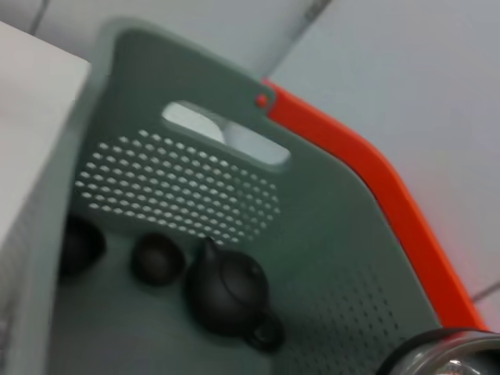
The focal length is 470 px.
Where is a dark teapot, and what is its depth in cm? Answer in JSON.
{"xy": [227, 297], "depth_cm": 38.8}
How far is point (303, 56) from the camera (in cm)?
59.7
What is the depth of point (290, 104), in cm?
34.1
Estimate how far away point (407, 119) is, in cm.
43.1
